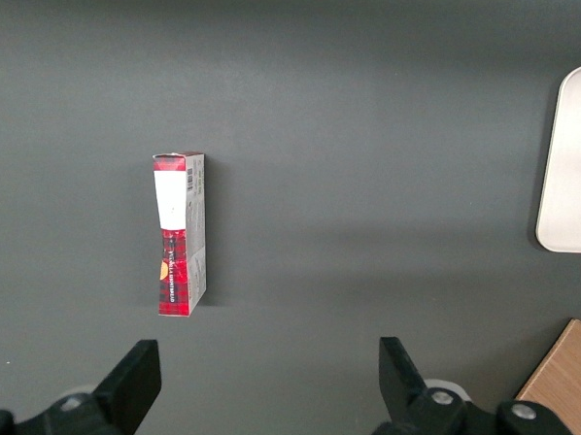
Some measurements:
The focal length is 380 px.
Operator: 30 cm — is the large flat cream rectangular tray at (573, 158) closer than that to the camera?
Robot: nope
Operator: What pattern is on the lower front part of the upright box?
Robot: Red and black plaid
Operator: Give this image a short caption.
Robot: Plaid-patterned box in front of a robot gripper
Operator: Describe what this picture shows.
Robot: A tall, narrow red and white box is on a plain grey surface, with black gripper fingers at the bottom, part of a pale tray at the right edge and the corner of a wooden item at the lower right.
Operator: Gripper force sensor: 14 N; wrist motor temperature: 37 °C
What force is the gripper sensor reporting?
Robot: 14 N
